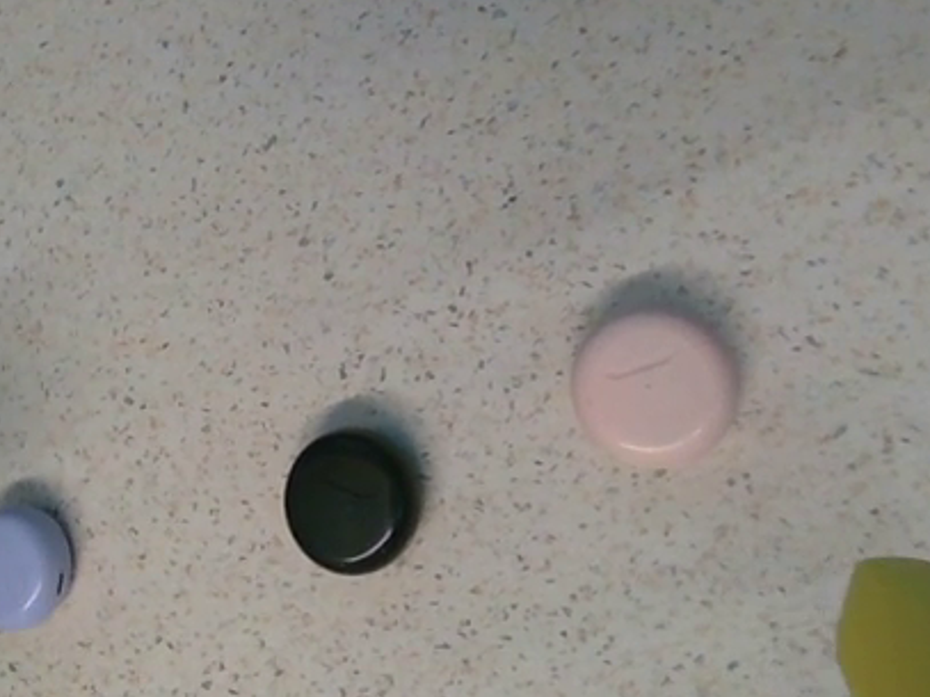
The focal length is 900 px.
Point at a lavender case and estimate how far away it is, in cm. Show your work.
Pixel: (17, 565)
Edge pixels: (17, 506), (17, 629)
Apparent size = 629 - 506 = 123 px
True size ~ 4.7 cm
Depth = focal length * true size / apparent size = 900 * 4.7 / 123 = 34.4 cm
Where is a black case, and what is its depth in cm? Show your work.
Pixel: (350, 501)
Edge pixels: (350, 430), (350, 574)
Apparent size = 574 - 430 = 144 px
True size ~ 4.7 cm
Depth = focal length * true size / apparent size = 900 * 4.7 / 144 = 29.4 cm
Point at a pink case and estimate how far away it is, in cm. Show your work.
Pixel: (654, 378)
Edge pixels: (577, 357), (732, 419)
Apparent size = sqrt((732 - 577)**2 + (419 - 357)**2) = 167 px
True size ~ 4.8 cm
Depth = focal length * true size / apparent size = 900 * 4.8 / 167 = 25.9 cm
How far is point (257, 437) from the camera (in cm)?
34.0
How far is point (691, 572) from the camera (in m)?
0.272
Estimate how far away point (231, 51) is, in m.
0.370
